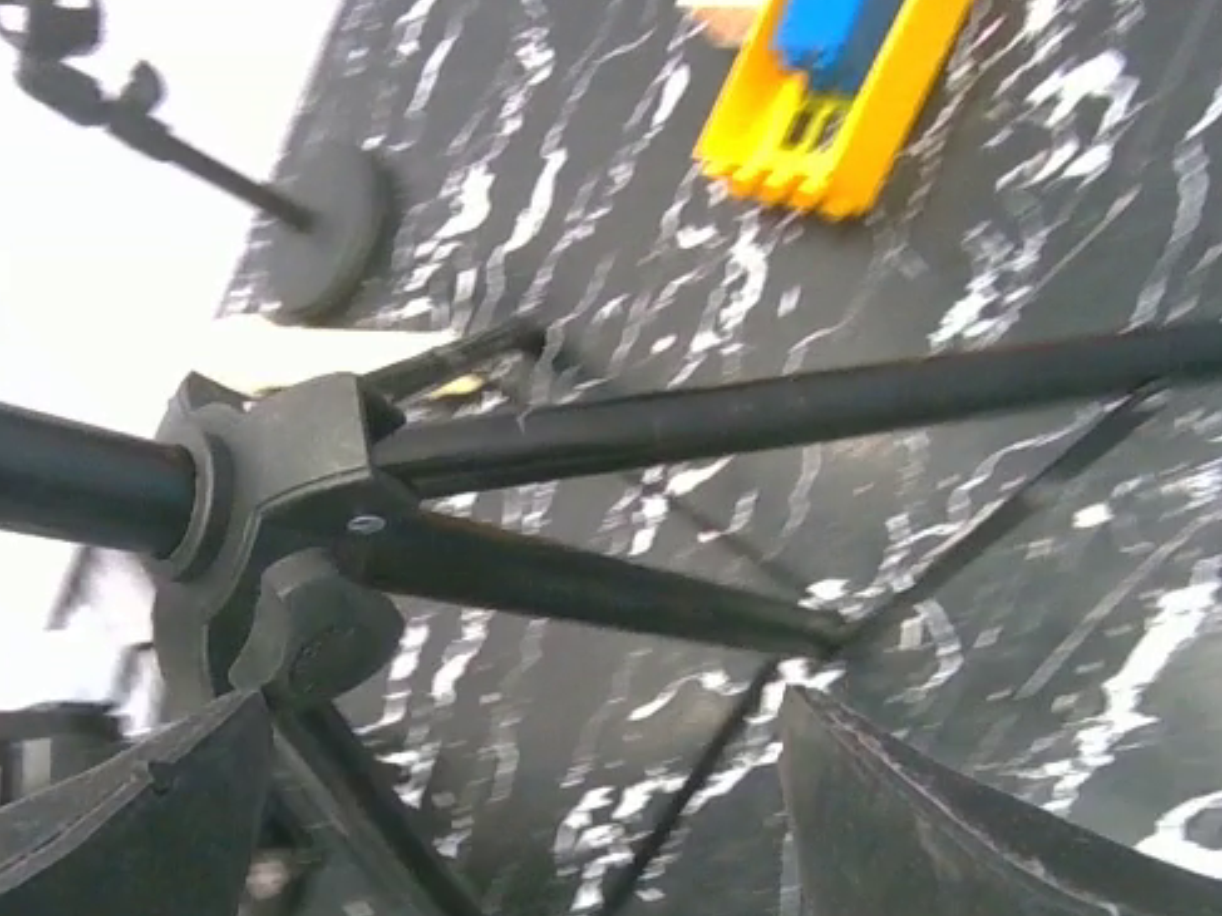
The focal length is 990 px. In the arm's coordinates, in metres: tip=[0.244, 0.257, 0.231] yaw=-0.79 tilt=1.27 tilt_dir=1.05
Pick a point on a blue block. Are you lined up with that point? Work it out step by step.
Blue block: pixel (841, 13)
Spot straight below the gripper: (973, 803)
Error right in the image ≈ 0.003 m
Error up in the image ≈ 0.274 m
Image right, in the arm's axes = (cos(yaw), sin(yaw)) = (cos(-0.79), sin(-0.79)) = (0.704, -0.710)
Image up, in the arm's axes = (-sin(yaw), cos(yaw)) = (0.710, 0.704)
Move = error right × image right + error up × image up = 0.003 × (0.704, -0.710) + 0.274 × (0.710, 0.704) = (0.197, 0.191) m
Target = tip + move = (0.244, 0.257) + (0.197, 0.191) = (0.441, 0.448) m
Length of the move = √(0.197² + 0.191²) = 0.274 m
Lined up (within 0.02 m)? 0.274 ≥ 0.02, so no
